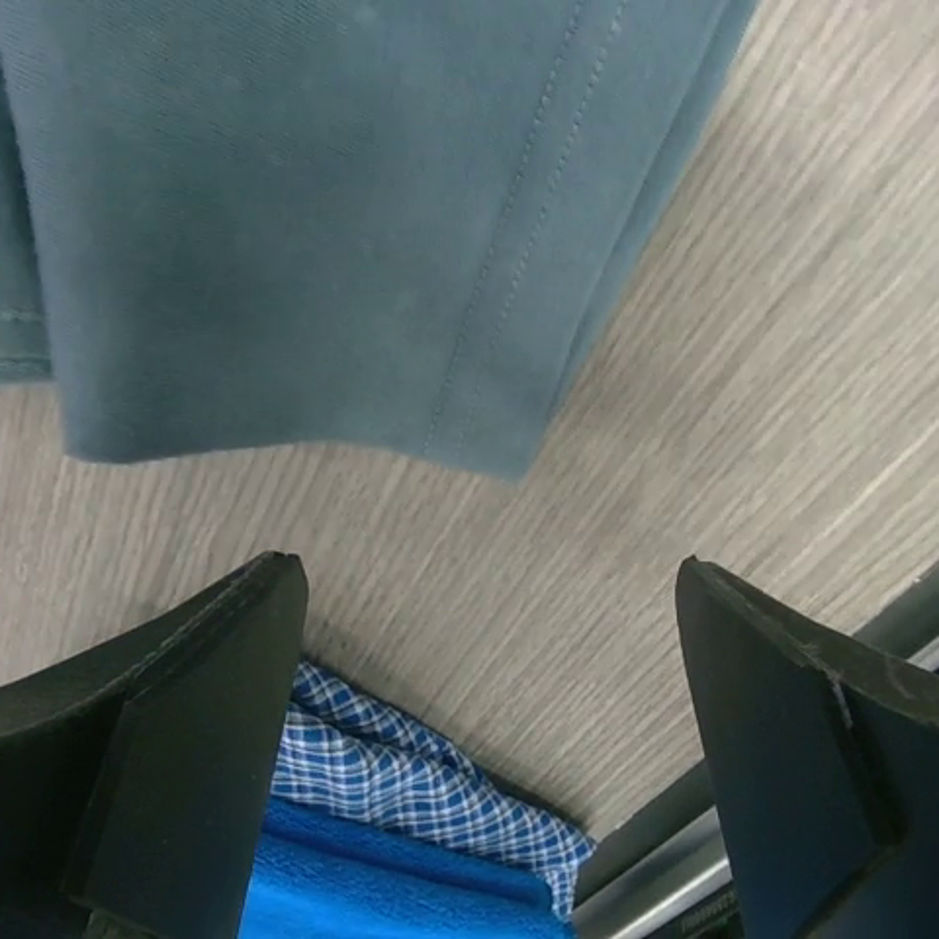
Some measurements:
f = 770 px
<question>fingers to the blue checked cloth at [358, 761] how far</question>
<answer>About 0.078 m</answer>
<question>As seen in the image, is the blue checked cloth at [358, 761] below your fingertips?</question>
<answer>Yes</answer>
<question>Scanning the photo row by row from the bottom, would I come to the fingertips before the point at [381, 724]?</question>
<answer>No</answer>
